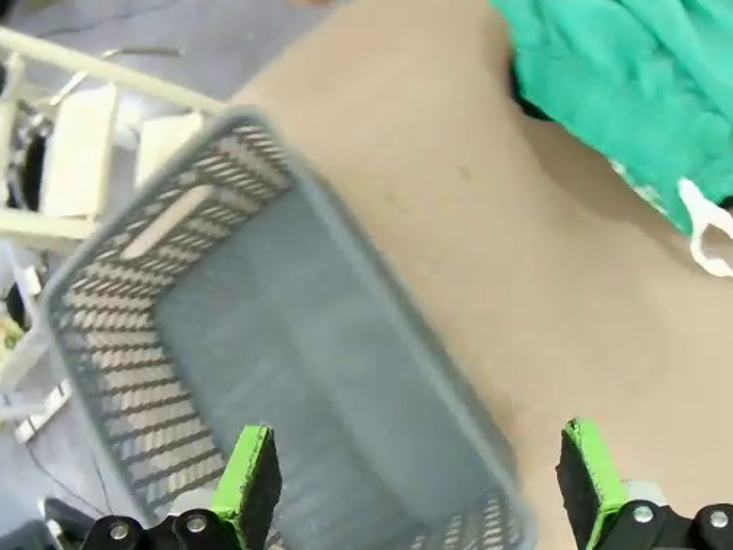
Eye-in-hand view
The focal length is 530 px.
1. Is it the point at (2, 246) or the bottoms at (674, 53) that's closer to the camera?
bottoms at (674, 53)
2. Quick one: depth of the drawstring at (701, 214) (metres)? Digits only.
0.283
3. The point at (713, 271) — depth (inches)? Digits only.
12.7
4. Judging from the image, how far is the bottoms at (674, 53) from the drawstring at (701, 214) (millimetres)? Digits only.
107
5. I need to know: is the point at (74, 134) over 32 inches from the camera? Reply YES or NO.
YES
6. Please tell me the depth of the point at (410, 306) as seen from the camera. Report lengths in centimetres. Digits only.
38.6
